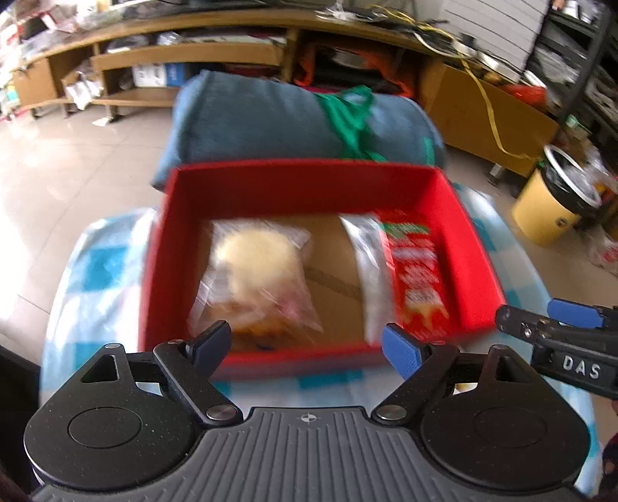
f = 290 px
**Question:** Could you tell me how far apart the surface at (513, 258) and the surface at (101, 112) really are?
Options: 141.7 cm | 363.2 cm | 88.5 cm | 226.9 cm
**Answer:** 141.7 cm

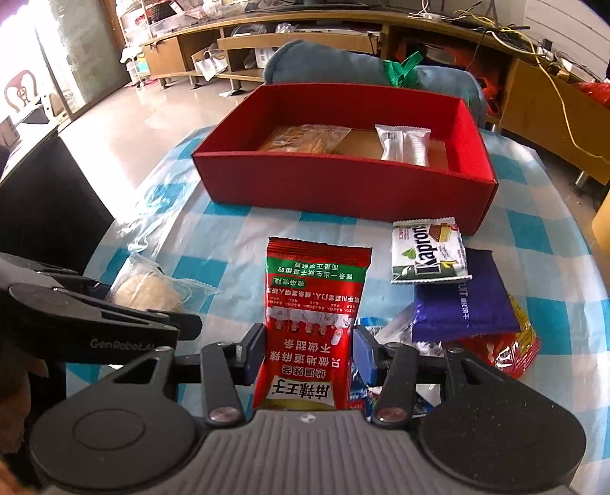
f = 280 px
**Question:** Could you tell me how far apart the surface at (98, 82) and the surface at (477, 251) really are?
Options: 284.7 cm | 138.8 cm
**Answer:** 284.7 cm

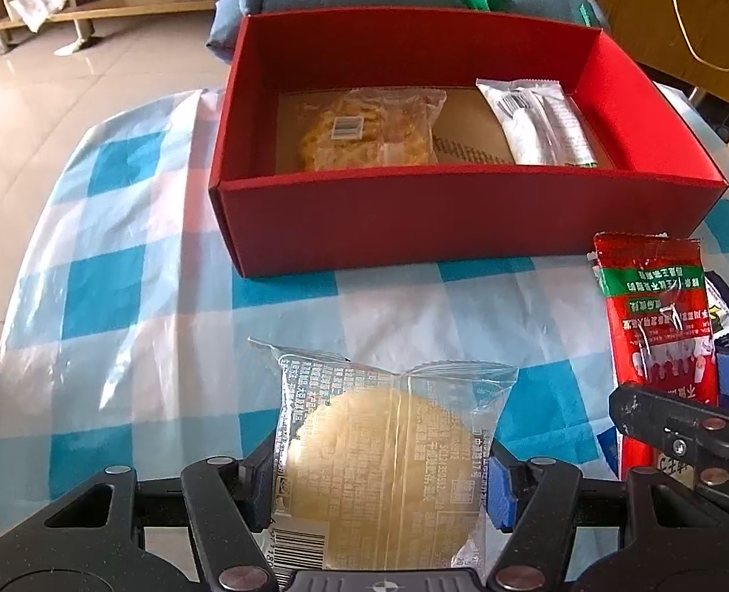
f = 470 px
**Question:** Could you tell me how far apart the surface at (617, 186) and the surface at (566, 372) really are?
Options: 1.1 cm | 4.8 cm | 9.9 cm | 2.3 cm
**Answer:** 9.9 cm

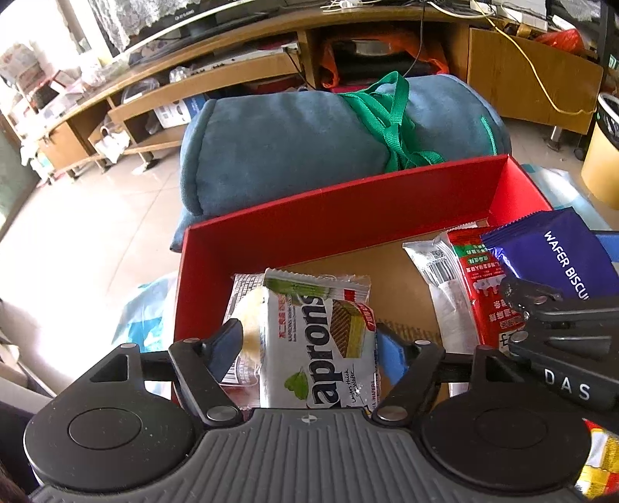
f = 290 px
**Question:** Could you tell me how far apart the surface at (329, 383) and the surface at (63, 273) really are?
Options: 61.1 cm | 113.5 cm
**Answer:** 113.5 cm

